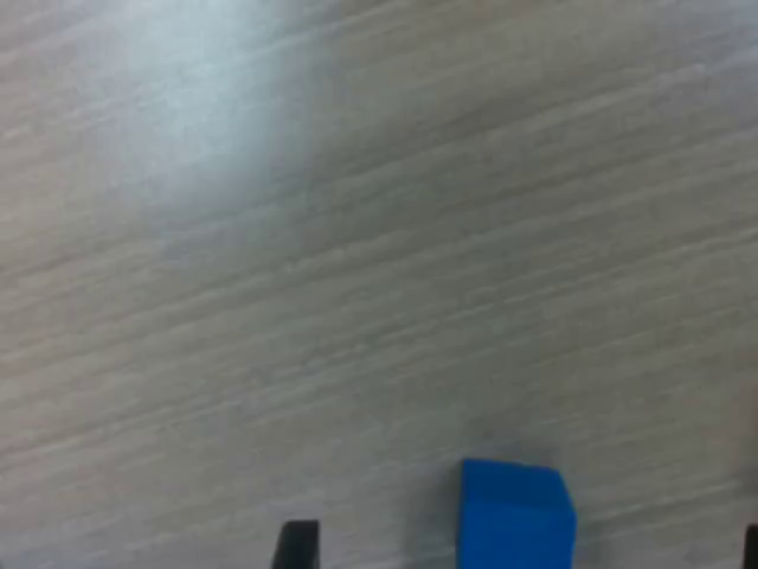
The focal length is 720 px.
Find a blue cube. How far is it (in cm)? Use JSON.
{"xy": [516, 510], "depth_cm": 16.6}
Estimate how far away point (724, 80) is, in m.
0.17
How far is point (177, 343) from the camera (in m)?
0.19
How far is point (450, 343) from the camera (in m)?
0.19
